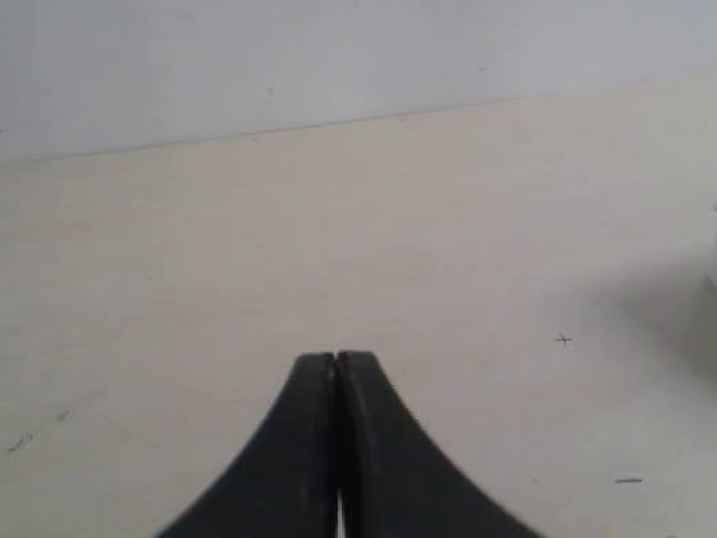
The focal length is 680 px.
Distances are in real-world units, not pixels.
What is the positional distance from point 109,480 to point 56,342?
0.120 m

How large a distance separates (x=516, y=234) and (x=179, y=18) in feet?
1.177

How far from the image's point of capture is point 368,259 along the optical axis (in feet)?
1.664

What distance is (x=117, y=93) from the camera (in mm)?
630

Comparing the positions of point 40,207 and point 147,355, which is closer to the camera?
point 147,355

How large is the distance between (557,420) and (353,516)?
31.0 centimetres

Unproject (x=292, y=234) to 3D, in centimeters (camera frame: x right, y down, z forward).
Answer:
(-5.2, -2.7, 53.5)

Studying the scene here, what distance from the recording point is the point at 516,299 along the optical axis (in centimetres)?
47.0

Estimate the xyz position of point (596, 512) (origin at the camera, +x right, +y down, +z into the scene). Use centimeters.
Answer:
(11.0, 11.2, 33.4)

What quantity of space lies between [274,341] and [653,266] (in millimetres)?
281

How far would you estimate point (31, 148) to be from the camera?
0.631 m

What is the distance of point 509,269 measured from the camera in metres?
0.501

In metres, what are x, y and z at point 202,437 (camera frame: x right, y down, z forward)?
(-0.082, 0.087, 0.362)

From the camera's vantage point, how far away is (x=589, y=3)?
2.522 feet

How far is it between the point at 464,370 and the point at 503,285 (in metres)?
0.095

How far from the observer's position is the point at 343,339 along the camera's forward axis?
43.0cm

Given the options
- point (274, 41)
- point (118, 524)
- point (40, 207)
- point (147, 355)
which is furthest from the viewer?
point (274, 41)

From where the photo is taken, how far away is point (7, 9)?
557 millimetres

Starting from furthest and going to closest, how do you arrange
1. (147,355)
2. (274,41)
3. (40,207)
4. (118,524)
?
(274,41) → (40,207) → (147,355) → (118,524)

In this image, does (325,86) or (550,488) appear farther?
(325,86)

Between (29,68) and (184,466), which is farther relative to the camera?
(29,68)

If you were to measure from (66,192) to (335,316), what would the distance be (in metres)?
0.293

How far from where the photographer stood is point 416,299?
46.8 centimetres
